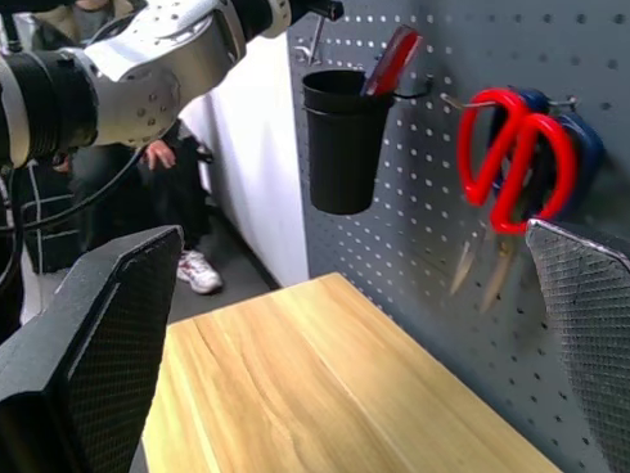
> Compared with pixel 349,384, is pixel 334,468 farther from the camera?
no
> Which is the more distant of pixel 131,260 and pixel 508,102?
Pixel 508,102, by depth.
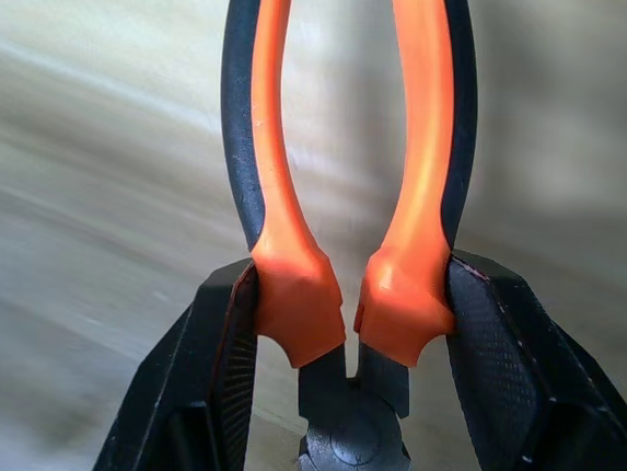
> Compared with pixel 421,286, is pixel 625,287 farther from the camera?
yes
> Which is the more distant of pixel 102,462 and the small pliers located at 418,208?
The small pliers located at 418,208, by depth.
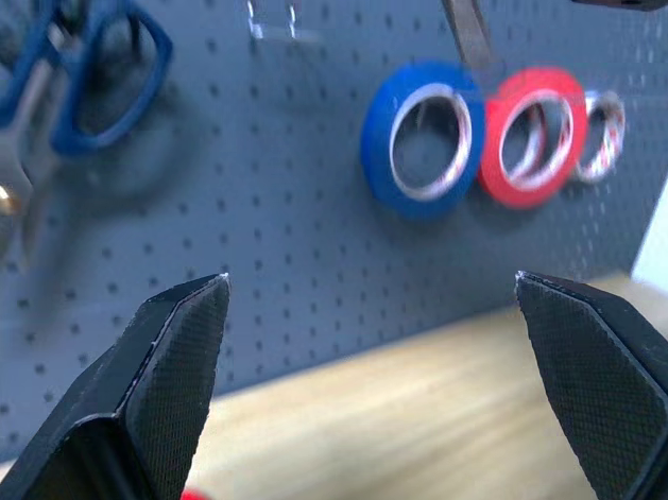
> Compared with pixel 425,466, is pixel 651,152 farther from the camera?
yes
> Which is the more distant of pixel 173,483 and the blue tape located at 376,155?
The blue tape located at 376,155, by depth.
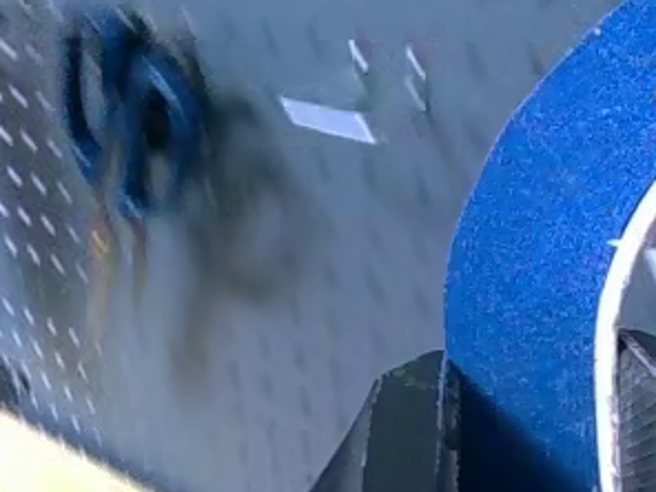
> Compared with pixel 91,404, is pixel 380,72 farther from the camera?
no
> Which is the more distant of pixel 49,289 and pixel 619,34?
Pixel 49,289, by depth.
